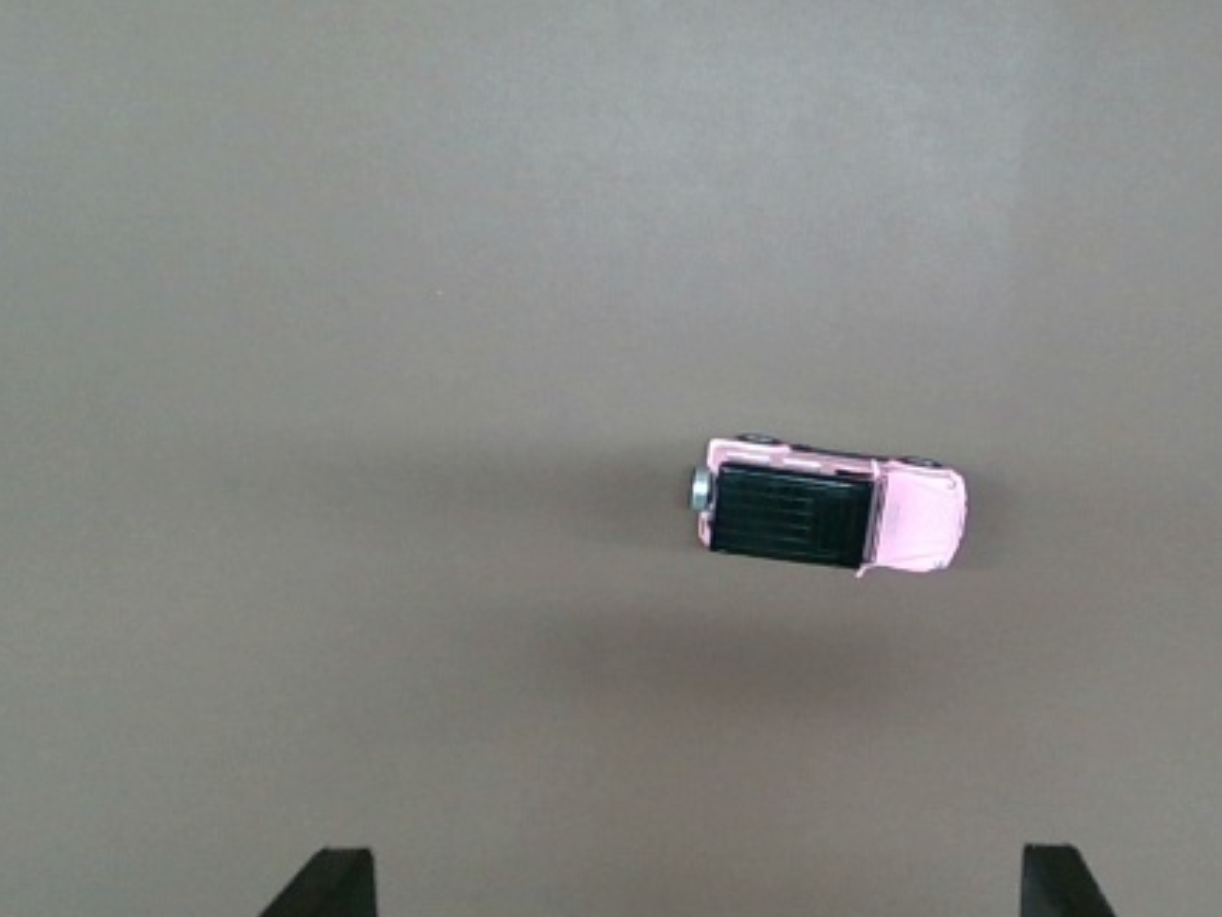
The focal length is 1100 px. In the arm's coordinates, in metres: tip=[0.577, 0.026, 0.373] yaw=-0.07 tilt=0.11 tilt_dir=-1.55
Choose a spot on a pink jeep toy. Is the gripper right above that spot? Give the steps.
Pink jeep toy: at (770, 499)
Where the gripper would land: (739, 442)
Gap right in the picture ≈ 0.014 m
Gap up in the picture ≈ -0.022 m
Picture right, in the arm's axes = (cos(yaw), sin(yaw)) = (cos(-0.07), sin(-0.07)) = (0.998, -0.070)
Picture up, in the arm's axes = (-sin(yaw), cos(yaw)) = (0.070, 0.998)
Move = gap right × picture right + gap up × picture up = 0.014 × (0.998, -0.070) + (-0.022) × (0.070, 0.998) = (0.012, -0.023) m
Goal = tip + move = (0.577, 0.026) + (0.012, -0.023) = (0.589, 0.003) m
Length of the move = √(0.012² + (-0.023)²) = 0.026 m
Lined up (within 0.02 m)? 0.026 ≥ 0.02, so no
